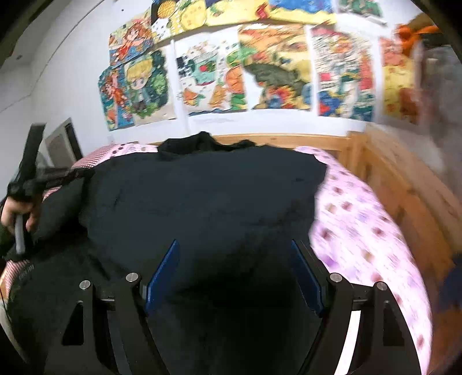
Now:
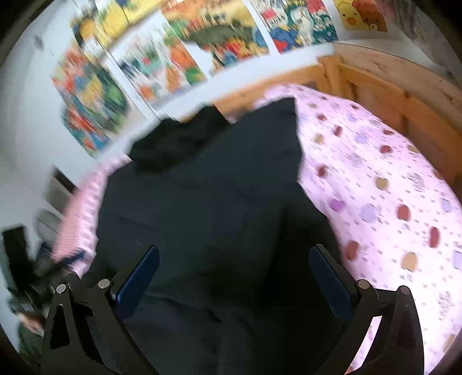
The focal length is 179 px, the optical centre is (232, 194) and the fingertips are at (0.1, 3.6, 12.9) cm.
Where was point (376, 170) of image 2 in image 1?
[365, 245]
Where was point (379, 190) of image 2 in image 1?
[363, 259]
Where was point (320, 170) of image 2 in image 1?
[324, 233]
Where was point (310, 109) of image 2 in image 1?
[330, 180]
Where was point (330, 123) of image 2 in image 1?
[343, 197]
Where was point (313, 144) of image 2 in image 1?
[325, 210]
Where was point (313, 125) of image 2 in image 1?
[329, 194]
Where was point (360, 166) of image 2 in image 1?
[354, 238]
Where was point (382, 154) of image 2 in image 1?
[373, 234]
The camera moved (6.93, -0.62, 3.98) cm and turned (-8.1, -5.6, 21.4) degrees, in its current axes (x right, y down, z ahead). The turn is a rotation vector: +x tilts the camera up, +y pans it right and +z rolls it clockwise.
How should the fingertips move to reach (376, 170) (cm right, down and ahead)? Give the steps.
In image 1: (365, 245)
Lens distortion: too large to triangulate
Estimated depth ≈ 14.8 cm
Right of the camera ≈ 15.8 cm
Down from the camera ≈ -2.6 cm
From the fingertips = (right, down, depth) - fingertips = (15.8, -2.6, 14.8) - (0.1, 3.6, 12.9) = (15.7, -6.2, 1.9) cm
Between the fingers? no
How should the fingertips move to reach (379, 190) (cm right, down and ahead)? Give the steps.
In image 1: (363, 259)
Lens distortion: too large to triangulate
Estimated depth ≈ 13.5 cm
Right of the camera ≈ 14.9 cm
Down from the camera ≈ -0.4 cm
From the fingertips = (right, down, depth) - fingertips = (14.9, -0.4, 13.5) - (0.1, 3.6, 12.9) = (14.8, -4.0, 0.6) cm
Between the fingers? no
